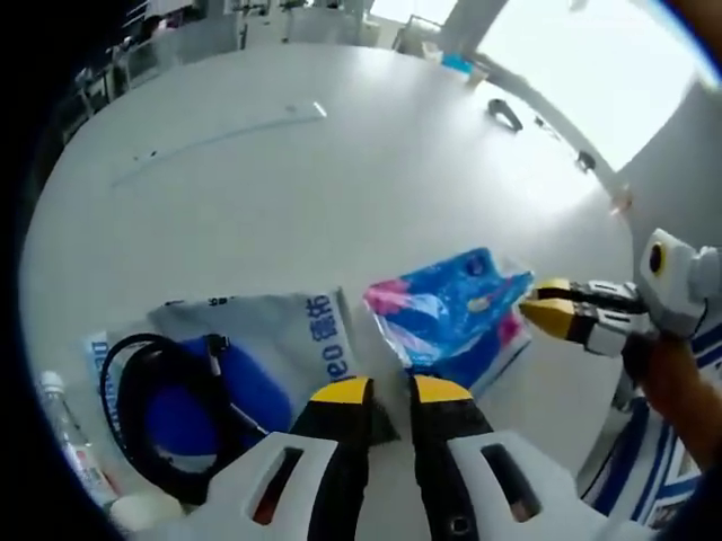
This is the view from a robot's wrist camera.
the grey bag located at (254, 344) depth (from camera) (mm) ... 126
the table located at (282, 192) camera depth (mm) ... 188
3D distance between the point at (348, 113) and the table located at (282, 192) (mm) ... 184
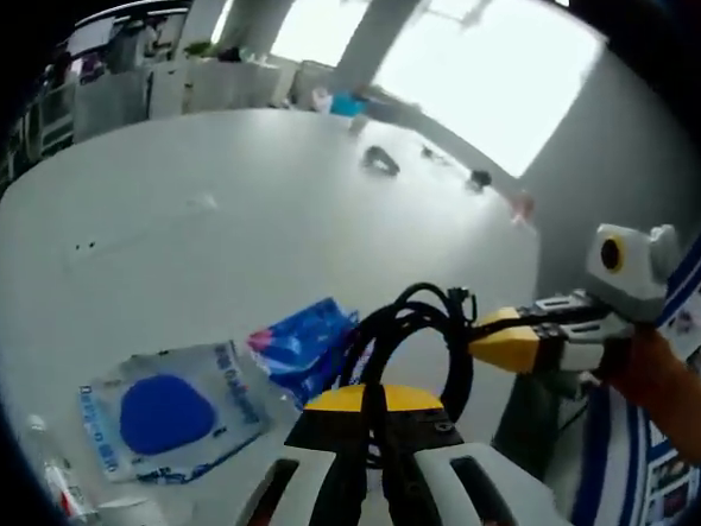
the point at (412, 146) depth (from camera) (mm) ... 1215
the point at (399, 349) camera depth (mm) ... 331
3D distance between the table located at (234, 225) and the point at (399, 349) (mm) ... 319
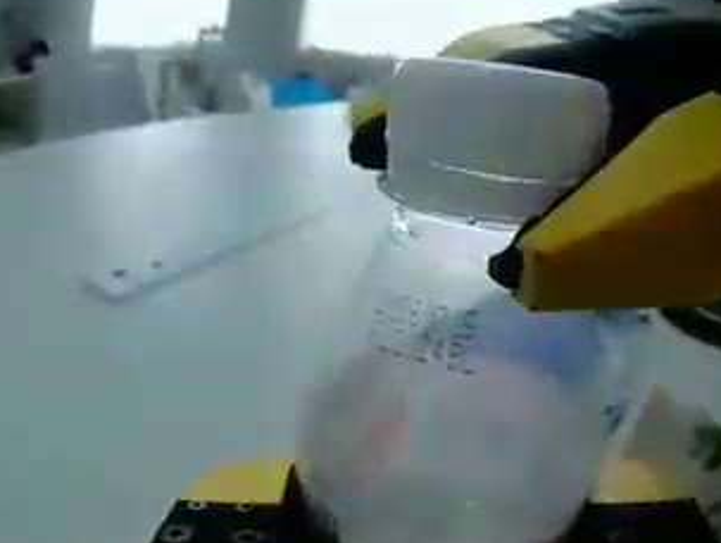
the small white carton located at (710, 470) depth (from camera) (mm) ... 154
the white power strip located at (198, 260) camera depth (mm) ... 411
3D distance between the small white carton located at (710, 470) and the white power strip located at (198, 260) (mm) ... 385
